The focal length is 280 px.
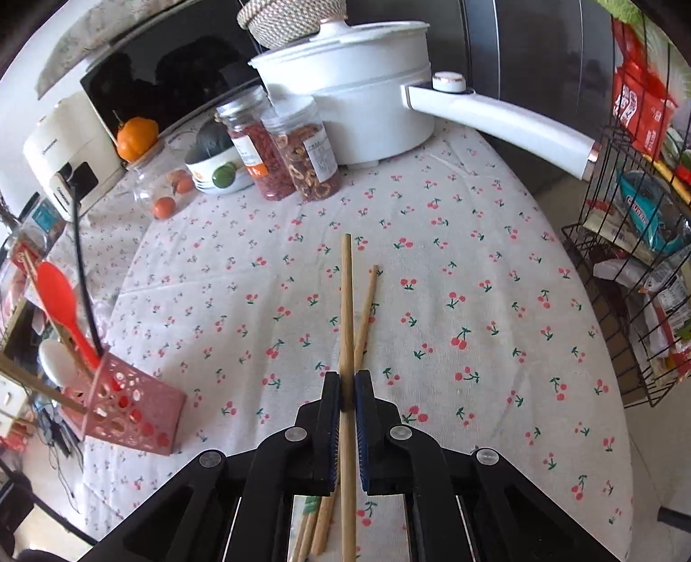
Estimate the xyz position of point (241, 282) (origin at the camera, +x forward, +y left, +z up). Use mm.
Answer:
(278, 109, 0)

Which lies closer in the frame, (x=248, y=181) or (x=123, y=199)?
(x=248, y=181)

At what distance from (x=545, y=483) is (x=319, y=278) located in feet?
0.820

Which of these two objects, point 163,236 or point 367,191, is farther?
point 163,236

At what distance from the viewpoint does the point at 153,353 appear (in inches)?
10.10

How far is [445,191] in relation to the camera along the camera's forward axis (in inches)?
11.24

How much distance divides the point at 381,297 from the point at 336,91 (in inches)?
8.64

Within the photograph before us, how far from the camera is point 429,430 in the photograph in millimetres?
158

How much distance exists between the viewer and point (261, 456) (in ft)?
0.205

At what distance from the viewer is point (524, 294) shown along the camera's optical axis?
0.196m

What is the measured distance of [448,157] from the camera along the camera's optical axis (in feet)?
1.051

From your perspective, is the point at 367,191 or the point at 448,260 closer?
the point at 448,260

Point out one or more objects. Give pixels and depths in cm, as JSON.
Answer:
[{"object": "long wooden chopstick", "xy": [346, 307], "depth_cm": 14.7}]

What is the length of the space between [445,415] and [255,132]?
1.063 feet

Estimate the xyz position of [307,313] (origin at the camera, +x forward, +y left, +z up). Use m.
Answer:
(0.237, 0.033, -0.028)

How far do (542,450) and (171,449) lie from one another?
30.1cm

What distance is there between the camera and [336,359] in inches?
8.08

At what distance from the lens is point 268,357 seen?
0.220m
